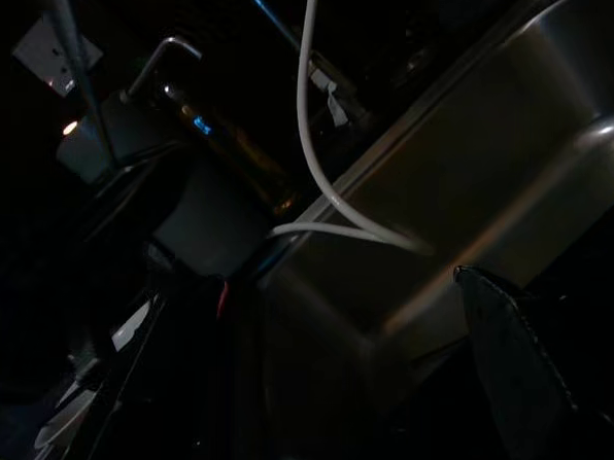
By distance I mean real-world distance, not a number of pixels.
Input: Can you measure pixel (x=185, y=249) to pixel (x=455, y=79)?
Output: 15.3 inches
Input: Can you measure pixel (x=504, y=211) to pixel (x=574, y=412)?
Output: 20.3 inches
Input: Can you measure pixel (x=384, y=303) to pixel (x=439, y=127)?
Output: 9.2 inches
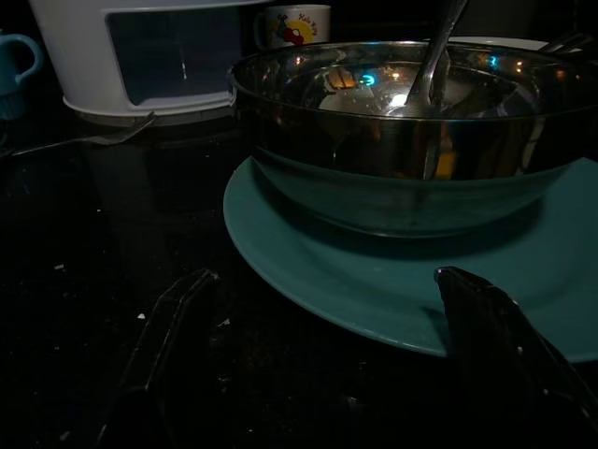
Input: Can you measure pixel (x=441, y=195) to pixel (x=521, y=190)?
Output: 1.3 inches
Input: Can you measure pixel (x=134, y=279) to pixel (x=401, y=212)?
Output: 4.8 inches
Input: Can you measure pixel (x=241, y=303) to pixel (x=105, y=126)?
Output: 11.4 inches
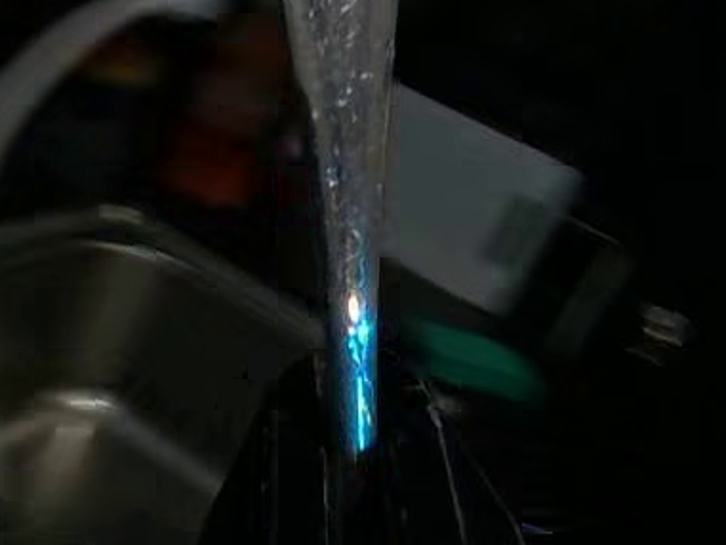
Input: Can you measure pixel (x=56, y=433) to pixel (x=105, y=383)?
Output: 2.5 inches
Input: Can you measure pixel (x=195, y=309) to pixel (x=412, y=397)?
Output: 25.3 inches
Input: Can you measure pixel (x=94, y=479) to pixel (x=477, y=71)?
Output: 24.1 inches
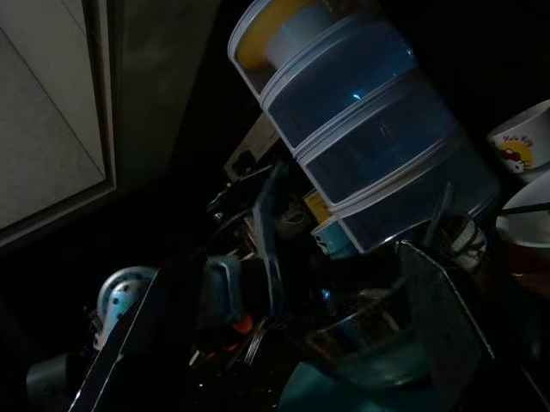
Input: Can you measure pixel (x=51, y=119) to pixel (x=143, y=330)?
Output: 51.2 inches
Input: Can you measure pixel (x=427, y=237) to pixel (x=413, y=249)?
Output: 7.1 inches
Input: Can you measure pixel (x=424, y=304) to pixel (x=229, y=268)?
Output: 9.2 inches
